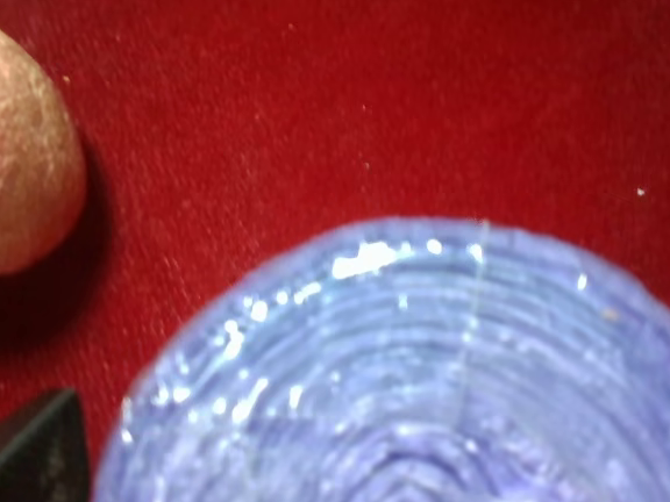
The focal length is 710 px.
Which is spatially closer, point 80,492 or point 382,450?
point 382,450

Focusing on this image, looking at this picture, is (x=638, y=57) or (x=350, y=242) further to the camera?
(x=638, y=57)

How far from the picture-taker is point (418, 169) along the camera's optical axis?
19.1 centimetres

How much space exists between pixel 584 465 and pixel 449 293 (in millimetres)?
19

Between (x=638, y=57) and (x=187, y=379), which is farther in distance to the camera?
(x=638, y=57)

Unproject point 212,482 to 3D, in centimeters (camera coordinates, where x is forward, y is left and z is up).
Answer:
(6.3, 1.1, -2.0)

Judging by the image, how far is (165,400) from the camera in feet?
0.215

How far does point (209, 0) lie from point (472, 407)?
17.6 centimetres

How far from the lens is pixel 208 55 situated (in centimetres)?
20.3

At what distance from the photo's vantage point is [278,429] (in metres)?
0.063

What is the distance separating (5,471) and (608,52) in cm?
17.8

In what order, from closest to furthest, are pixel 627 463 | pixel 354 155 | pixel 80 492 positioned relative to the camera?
pixel 627 463 → pixel 80 492 → pixel 354 155

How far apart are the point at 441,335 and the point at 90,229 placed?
14.9 cm

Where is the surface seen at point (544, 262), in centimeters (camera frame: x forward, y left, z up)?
(6.8, -2.0, -0.1)

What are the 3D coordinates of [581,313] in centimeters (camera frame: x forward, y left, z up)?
(6.5, -2.2, -0.6)

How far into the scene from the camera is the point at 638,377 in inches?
2.47

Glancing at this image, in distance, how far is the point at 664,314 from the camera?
17.6 centimetres

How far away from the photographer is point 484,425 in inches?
2.44

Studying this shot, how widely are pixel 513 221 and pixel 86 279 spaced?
0.113 meters

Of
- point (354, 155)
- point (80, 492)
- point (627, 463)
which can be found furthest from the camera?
point (354, 155)

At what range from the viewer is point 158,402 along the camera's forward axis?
0.065 meters

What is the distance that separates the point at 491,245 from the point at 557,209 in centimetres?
12.5

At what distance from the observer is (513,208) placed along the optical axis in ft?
0.610
